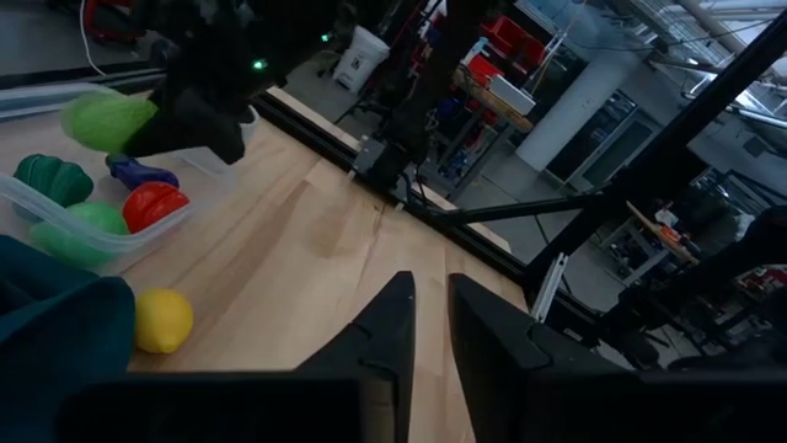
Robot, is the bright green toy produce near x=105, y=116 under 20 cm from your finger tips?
no
